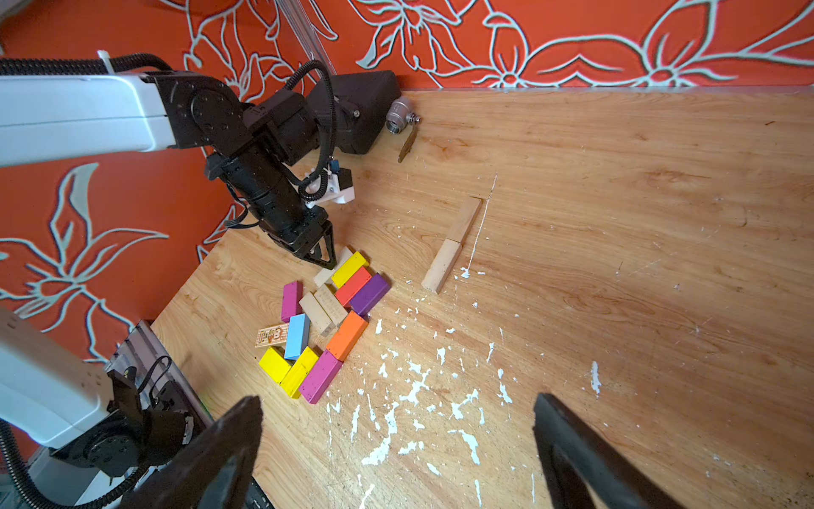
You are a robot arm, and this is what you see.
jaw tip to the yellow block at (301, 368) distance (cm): 35.2
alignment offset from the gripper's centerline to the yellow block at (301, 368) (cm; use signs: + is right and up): -13.9, -23.2
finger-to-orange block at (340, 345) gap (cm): 32.1
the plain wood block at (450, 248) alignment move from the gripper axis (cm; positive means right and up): 7.2, -9.5
